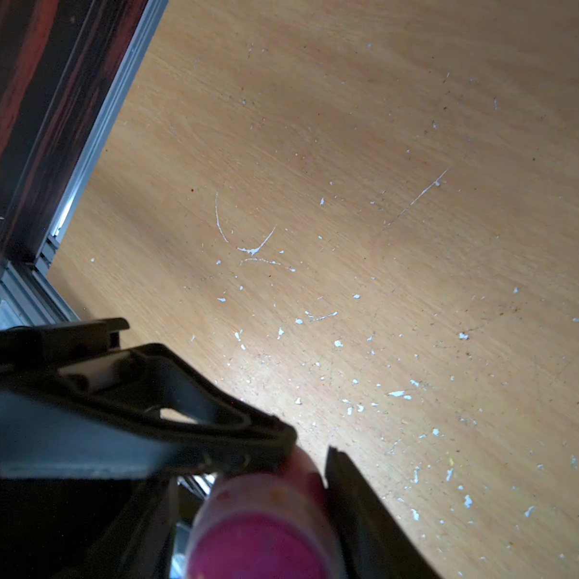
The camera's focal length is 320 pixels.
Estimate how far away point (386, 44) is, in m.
0.339
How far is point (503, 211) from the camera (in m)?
0.294
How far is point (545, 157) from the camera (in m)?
0.281
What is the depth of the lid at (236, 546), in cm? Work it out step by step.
Real size: about 2.4 cm
Opposite edges: (194, 546), (313, 546)
Size in pixels = 313 - 194 = 119 px
Depth = focal length * real size / size in pixels = 320 * 2.4 / 119 = 6.5 cm
